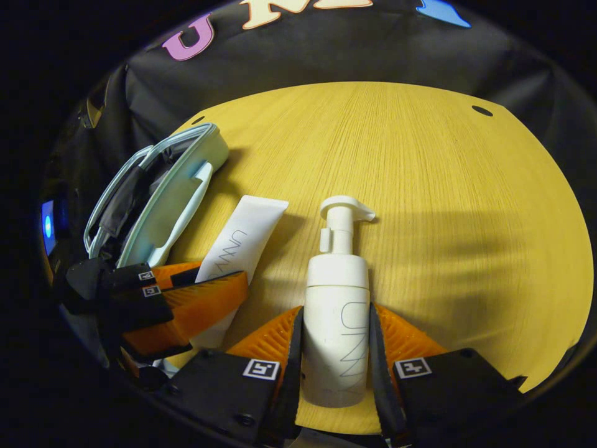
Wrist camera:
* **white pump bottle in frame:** YES.
